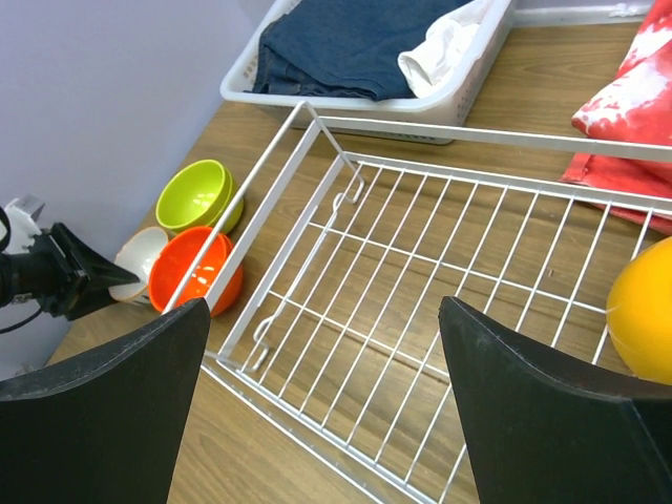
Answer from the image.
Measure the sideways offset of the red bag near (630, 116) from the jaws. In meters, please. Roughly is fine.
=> right: 0.23 m
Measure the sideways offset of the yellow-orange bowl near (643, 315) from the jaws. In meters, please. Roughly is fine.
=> right: 0.18 m
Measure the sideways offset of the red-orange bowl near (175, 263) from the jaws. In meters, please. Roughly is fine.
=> left: 0.19 m
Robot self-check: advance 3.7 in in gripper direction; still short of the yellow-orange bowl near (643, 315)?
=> no
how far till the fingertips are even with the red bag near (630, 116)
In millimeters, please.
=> about 203 mm
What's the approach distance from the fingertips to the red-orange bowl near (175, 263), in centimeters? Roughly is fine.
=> about 24 cm
